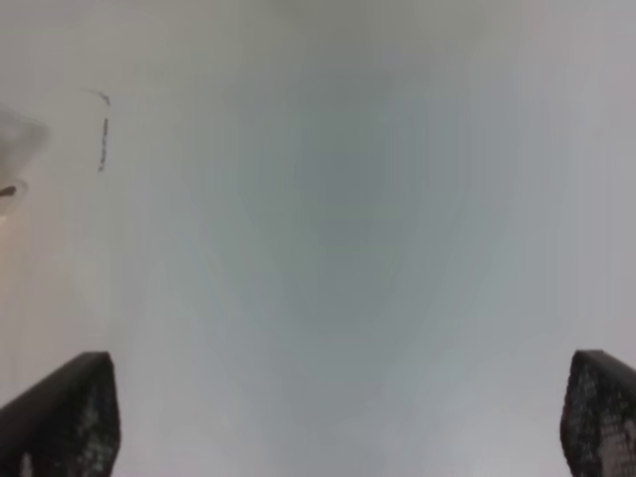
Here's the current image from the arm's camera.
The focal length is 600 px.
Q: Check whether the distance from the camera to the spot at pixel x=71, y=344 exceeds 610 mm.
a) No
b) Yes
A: a
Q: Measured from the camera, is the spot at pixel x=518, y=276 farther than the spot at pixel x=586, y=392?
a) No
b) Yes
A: b
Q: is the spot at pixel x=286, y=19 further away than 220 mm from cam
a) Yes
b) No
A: a
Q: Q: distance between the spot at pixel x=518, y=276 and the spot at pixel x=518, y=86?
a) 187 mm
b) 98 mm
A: b
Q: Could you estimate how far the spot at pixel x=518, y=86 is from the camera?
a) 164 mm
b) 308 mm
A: b
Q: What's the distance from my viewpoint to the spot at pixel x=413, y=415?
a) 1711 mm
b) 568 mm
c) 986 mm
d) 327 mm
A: d
